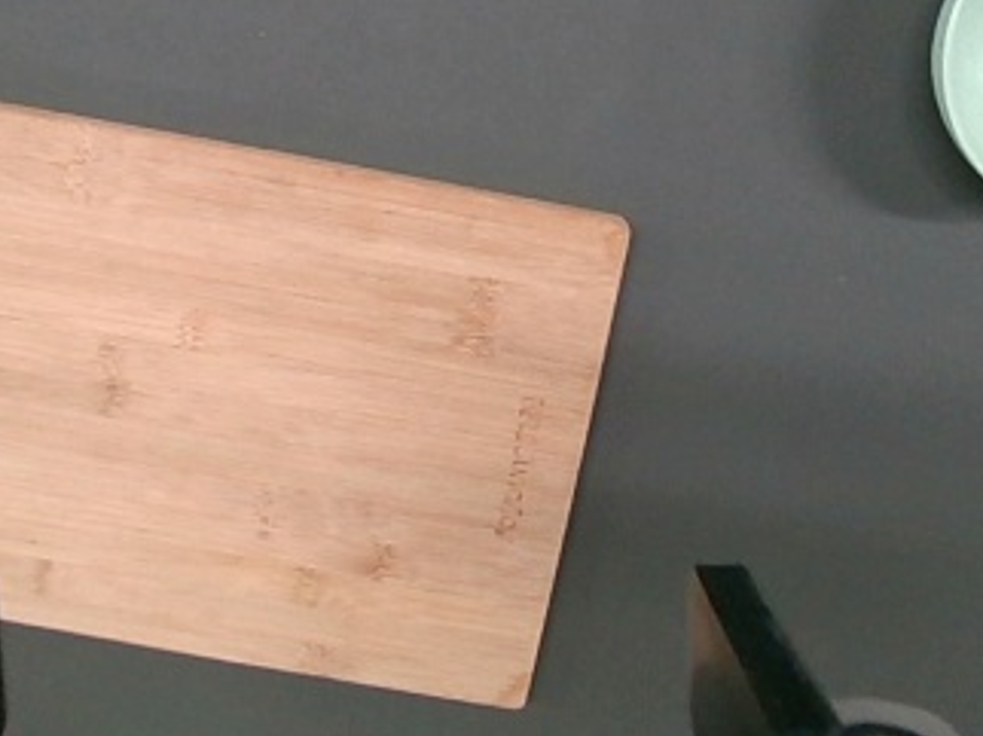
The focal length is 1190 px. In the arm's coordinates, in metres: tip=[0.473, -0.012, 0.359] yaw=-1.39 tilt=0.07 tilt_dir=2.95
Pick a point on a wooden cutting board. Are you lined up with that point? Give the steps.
Wooden cutting board: pixel (236, 401)
Where the gripper would land: (422, 216)
Error right in the picture ≈ -0.085 m
Error up in the picture ≈ -0.082 m
Picture right, in the arm's axes = (cos(yaw), sin(yaw)) = (cos(-1.39), sin(-1.39)) = (0.180, -0.984)
Picture up, in the arm's axes = (-sin(yaw), cos(yaw)) = (0.984, 0.180)
Move = error right * picture right + error up * picture up = -0.085 * (0.180, -0.984) + (-0.082) * (0.984, 0.180) = (-0.096, 0.069) m
New position = tip + move = (0.473, -0.012) + (-0.096, 0.069) = (0.377, 0.057) m
Distance to move = sqrt((-0.096)^2 + 0.069^2) = 0.118 m
Lined up (within 0.02 m)? 0.118 >= 0.02, so no
